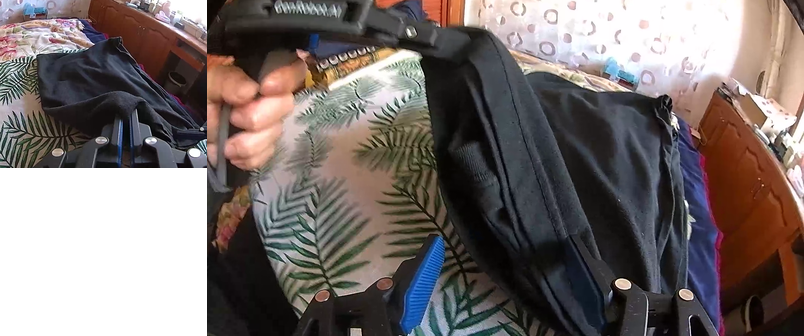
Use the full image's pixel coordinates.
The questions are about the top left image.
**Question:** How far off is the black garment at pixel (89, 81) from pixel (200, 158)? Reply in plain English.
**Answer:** Measured in 3D, the distance from pixel (200, 158) to the black garment at pixel (89, 81) is 23.4 centimeters.

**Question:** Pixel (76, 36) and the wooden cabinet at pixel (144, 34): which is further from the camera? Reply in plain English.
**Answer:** Between the wooden cabinet at pixel (144, 34) and pixel (76, 36), the one that lies farther from the camera is the wooden cabinet at pixel (144, 34).

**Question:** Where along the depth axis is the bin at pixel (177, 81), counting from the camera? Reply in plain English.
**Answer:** The camera sees the bin at pixel (177, 81) at a depth of 144.6 centimeters.

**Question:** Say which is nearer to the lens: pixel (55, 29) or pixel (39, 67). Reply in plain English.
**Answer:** Looking at pixel (55, 29) and pixel (39, 67), the camera sits closer to pixel (39, 67).

